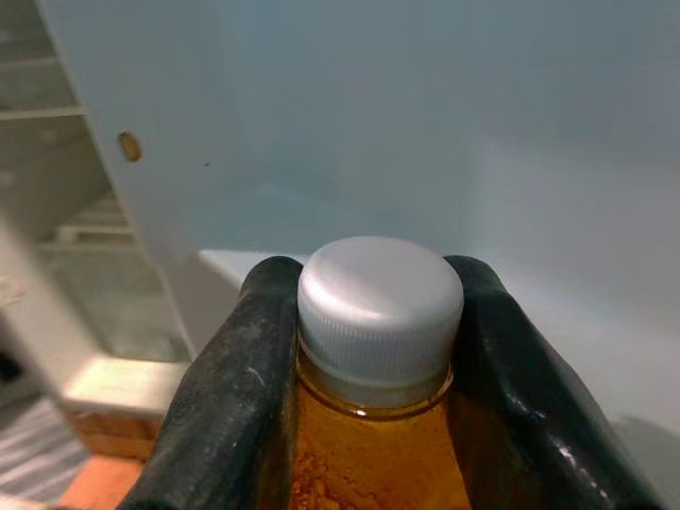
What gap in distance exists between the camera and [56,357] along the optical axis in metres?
0.636

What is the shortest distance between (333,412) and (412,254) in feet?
0.101

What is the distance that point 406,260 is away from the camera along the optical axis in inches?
2.98

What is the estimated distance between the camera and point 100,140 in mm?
213

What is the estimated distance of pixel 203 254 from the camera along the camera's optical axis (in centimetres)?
22.0

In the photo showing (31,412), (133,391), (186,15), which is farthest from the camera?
(31,412)

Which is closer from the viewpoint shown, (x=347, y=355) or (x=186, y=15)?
(x=347, y=355)

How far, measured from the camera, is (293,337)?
0.066m

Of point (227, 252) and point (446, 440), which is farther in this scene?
point (227, 252)

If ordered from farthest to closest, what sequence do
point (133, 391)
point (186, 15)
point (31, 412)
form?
point (31, 412)
point (133, 391)
point (186, 15)

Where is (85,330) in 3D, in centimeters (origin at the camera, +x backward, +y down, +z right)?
(-67.6, 13.1, -39.7)

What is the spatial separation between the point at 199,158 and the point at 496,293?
19.1 cm

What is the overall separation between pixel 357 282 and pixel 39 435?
1105mm

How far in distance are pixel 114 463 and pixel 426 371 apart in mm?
882

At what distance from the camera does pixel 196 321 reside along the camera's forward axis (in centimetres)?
26.5

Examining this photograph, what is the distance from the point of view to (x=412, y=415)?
7.1cm

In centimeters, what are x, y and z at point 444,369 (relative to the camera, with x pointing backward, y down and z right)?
(-6.9, 2.0, 1.7)

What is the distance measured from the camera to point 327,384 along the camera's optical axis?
0.069 m

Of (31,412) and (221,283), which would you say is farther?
(31,412)

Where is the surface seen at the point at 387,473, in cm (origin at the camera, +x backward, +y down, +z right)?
(-7.6, 4.0, 0.9)

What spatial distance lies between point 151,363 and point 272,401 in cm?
71.6

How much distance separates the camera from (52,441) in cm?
88.1

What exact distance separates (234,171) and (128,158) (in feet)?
0.174
